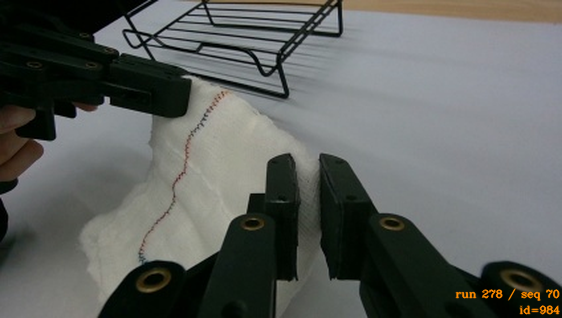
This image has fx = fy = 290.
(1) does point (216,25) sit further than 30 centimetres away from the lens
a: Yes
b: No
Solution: a
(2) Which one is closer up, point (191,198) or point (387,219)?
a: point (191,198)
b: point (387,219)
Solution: b
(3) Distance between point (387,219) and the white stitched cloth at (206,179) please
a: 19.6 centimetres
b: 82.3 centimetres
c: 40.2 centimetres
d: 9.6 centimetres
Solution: d
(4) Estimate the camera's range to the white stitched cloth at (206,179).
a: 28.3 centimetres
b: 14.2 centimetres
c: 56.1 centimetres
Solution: b
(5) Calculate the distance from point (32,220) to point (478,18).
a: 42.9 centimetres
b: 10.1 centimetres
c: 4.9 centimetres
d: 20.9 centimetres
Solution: a
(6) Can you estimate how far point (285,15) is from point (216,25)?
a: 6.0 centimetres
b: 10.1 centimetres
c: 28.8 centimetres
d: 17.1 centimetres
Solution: b
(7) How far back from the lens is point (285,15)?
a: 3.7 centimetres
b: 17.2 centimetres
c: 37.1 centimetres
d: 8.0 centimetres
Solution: c
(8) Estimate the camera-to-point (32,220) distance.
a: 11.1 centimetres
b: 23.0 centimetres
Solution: b
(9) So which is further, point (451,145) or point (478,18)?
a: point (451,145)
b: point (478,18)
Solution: b
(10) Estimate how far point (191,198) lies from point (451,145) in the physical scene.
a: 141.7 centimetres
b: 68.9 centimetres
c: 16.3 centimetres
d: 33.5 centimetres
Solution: c
